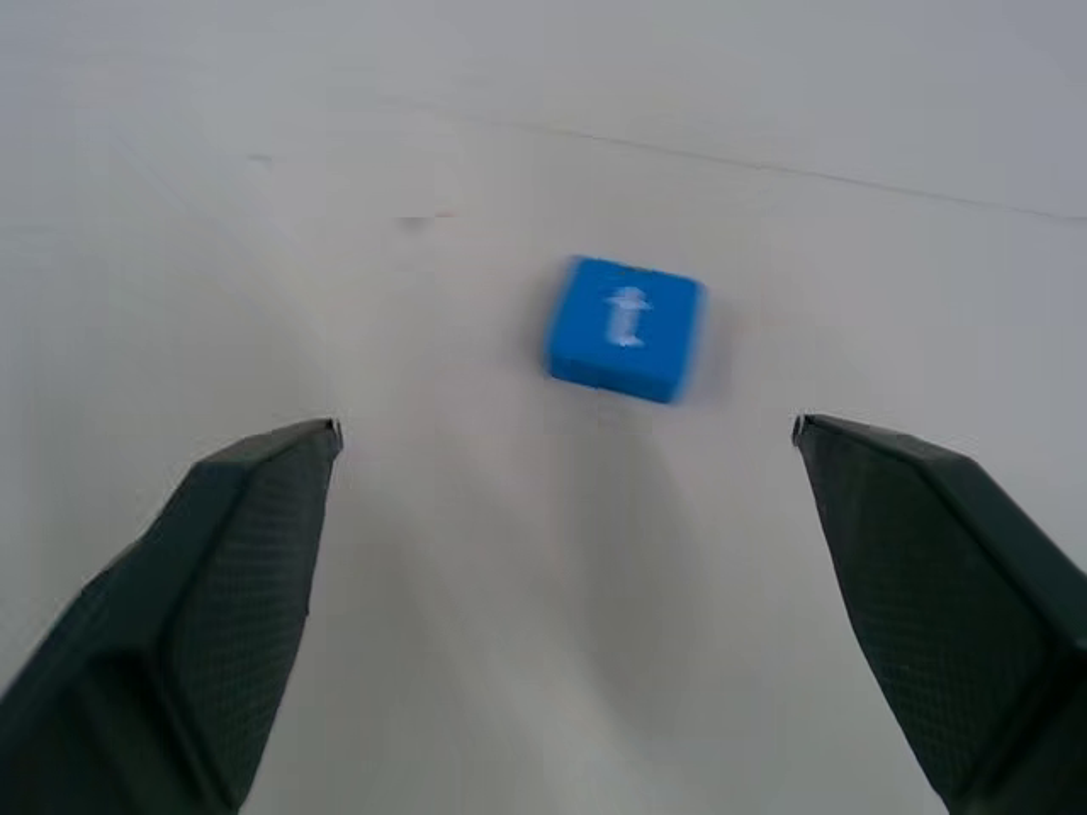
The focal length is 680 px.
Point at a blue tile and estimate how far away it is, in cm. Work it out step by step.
Location: (624, 326)
Opposite edges: (556, 313), (693, 344)
Apparent size = √((693 − 556)² + (344 − 313)²) = 140 px
Real size ≈ 3.1 cm
Distance from the camera = focal length × real size ÷ apparent size = 680 × 3.1 ÷ 140 = 15.1 cm
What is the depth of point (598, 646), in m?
0.119
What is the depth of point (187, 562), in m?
0.061
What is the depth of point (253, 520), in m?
0.070
